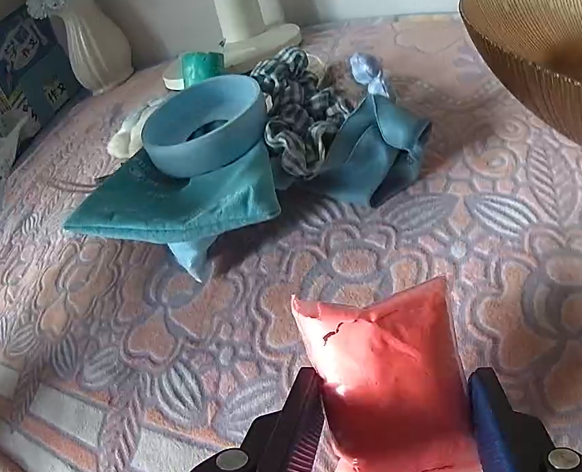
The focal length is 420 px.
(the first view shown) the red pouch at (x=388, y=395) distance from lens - 100 mm.
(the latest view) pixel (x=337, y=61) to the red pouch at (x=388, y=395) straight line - 317 mm.
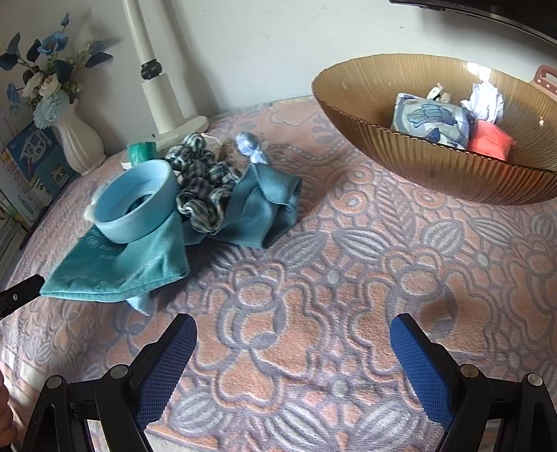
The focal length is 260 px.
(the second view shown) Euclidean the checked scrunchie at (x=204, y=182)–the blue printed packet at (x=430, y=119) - 182 mm.
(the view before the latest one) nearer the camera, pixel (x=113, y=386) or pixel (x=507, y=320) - Pixel (x=507, y=320).
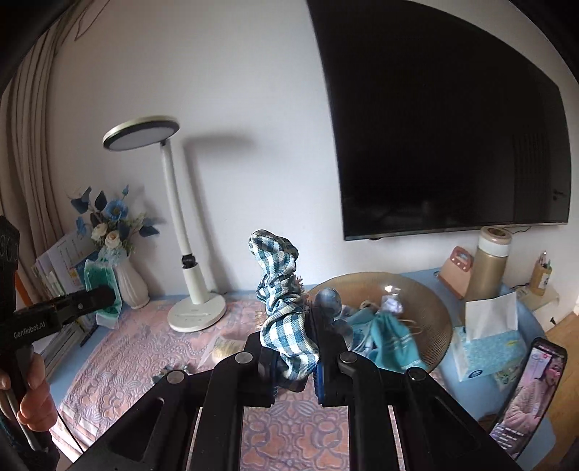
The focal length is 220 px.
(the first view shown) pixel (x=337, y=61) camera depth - 350 mm.
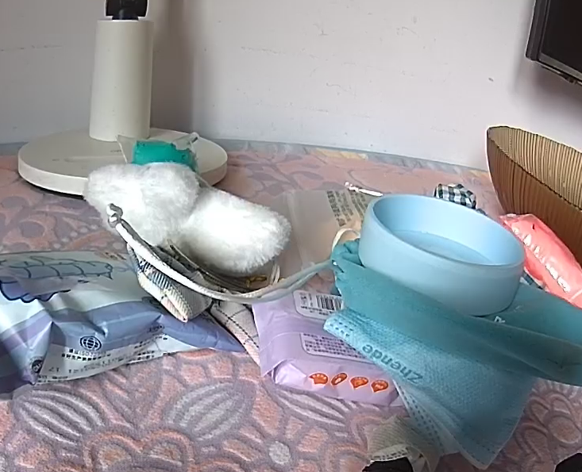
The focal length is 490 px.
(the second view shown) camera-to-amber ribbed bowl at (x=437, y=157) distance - 110 mm.
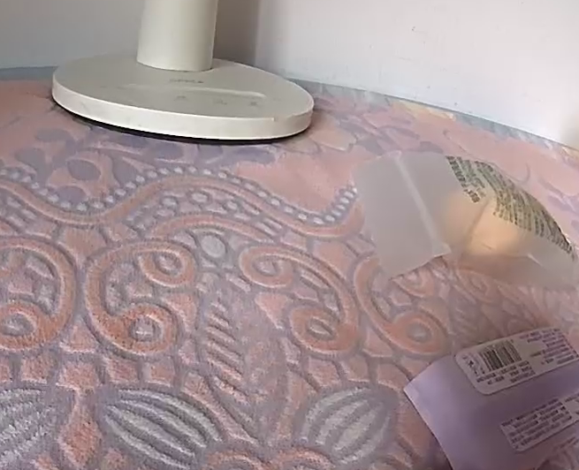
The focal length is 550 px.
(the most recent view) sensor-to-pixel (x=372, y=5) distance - 431 mm.
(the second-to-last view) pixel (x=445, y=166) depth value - 545 mm.
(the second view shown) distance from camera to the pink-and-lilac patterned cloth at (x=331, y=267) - 158 mm.
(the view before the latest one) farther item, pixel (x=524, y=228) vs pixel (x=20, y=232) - Pixel (x=20, y=232).
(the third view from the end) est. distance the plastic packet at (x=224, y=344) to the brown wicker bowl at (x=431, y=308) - 375 mm.
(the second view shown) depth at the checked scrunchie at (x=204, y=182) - 175 mm.
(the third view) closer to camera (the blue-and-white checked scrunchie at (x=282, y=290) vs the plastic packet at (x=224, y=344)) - The blue-and-white checked scrunchie.
